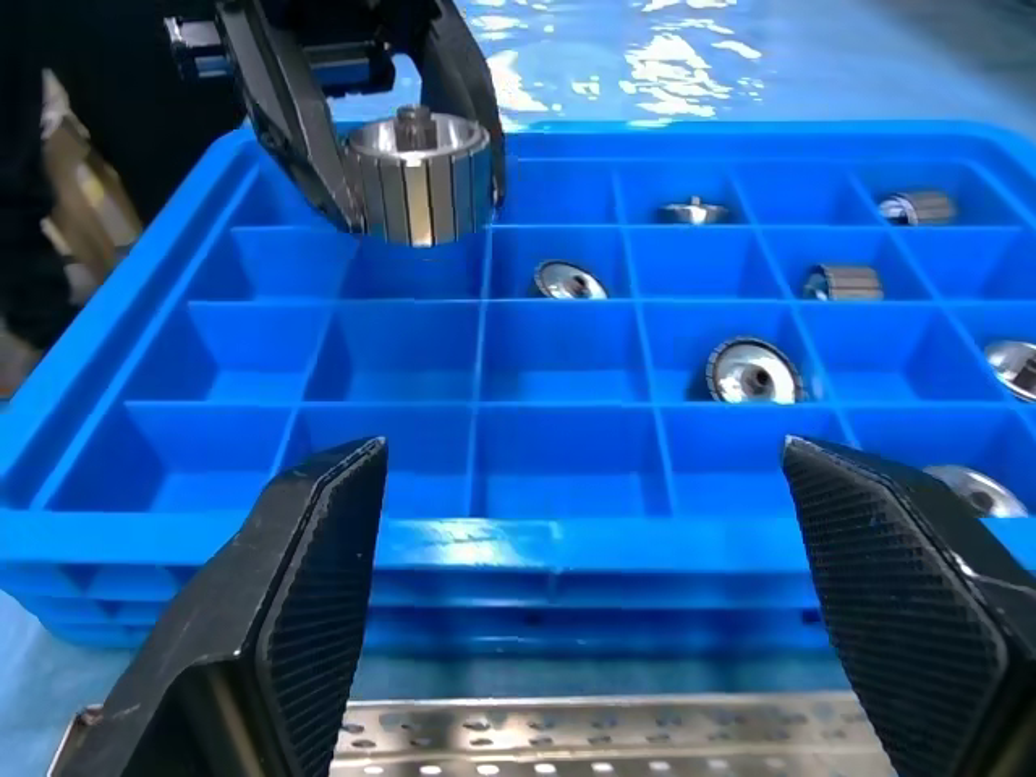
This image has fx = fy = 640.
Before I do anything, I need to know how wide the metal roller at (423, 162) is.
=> The metal roller at (423, 162) measures 3 centimeters across.
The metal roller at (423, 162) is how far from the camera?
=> From where the picture was taken, the metal roller at (423, 162) is about 13 centimeters away.
